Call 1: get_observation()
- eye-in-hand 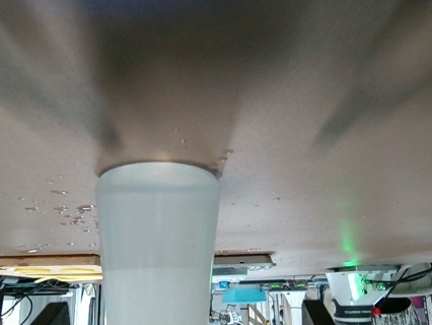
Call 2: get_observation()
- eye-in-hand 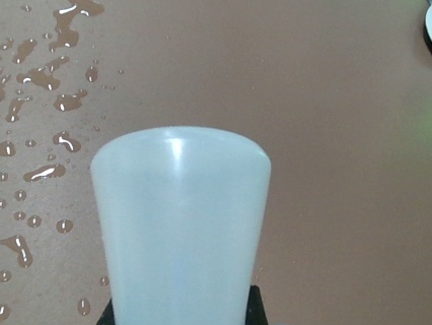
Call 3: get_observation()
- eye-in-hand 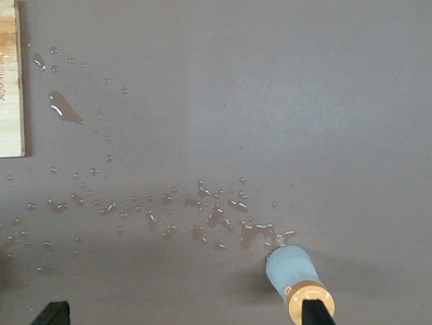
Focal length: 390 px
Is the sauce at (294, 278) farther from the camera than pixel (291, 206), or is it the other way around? pixel (291, 206)
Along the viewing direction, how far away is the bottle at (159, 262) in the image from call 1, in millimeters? 190
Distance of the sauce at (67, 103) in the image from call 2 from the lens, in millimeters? 371
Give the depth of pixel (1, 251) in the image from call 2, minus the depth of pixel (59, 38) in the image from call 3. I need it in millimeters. -292
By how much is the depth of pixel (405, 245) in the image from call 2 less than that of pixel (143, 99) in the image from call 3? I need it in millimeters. 216
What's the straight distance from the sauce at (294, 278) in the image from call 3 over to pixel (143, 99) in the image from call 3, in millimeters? 339
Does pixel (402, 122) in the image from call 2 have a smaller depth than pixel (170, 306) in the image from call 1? No.
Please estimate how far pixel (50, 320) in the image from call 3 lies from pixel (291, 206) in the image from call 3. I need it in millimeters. 504
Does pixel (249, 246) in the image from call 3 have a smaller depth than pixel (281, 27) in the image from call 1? No.
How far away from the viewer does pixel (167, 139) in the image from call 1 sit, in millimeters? 172
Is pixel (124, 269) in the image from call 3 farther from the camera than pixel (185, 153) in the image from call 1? Yes.
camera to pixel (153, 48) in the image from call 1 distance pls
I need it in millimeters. 107
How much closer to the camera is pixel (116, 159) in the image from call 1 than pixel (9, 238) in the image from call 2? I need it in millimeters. 117
